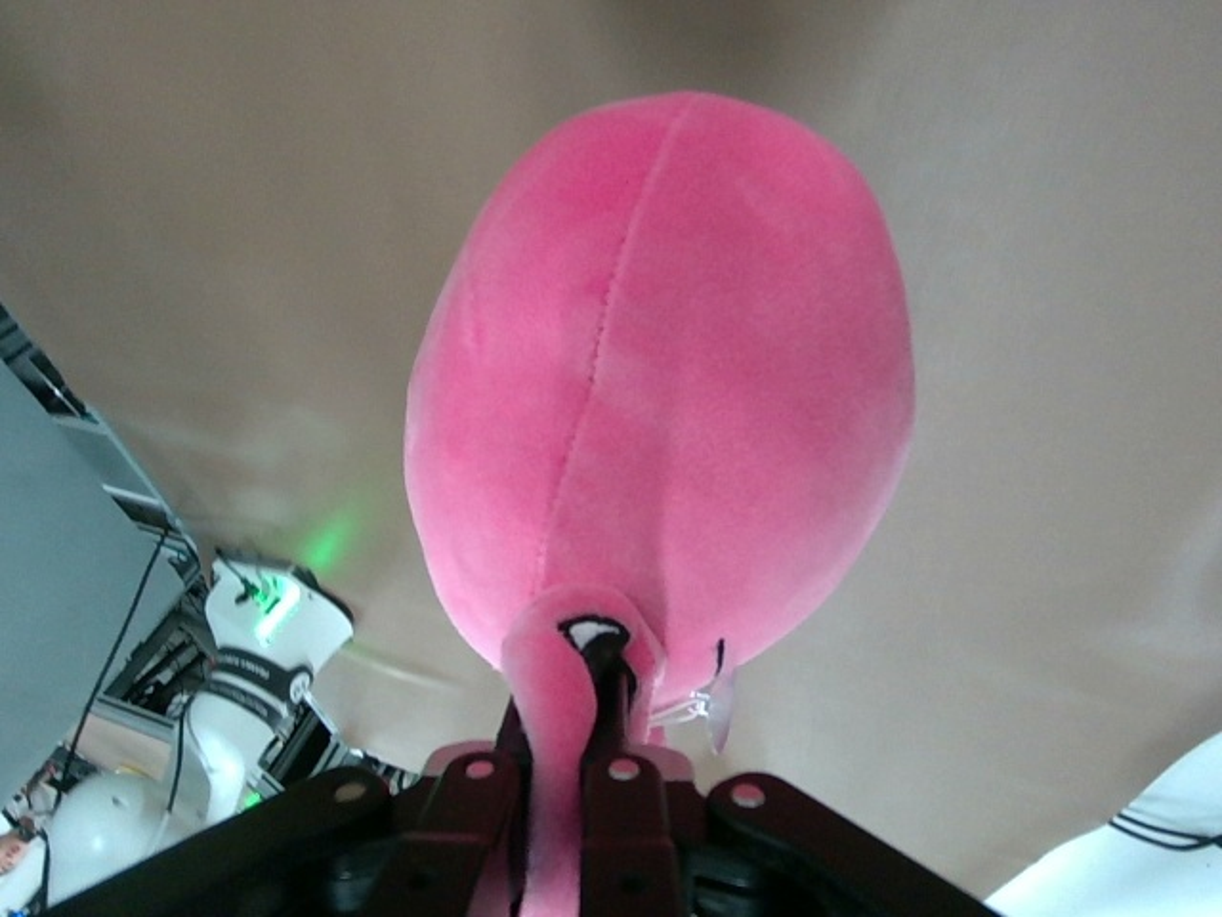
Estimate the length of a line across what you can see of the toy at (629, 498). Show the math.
Real size ≈ 10.8 cm
Endpoints: (420, 351), (803, 620)
Size in pixels = sqrt((803 - 420)^2 + (620 - 351)^2) = 468 px
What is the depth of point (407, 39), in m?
0.41
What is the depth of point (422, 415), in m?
0.17
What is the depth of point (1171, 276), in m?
0.37
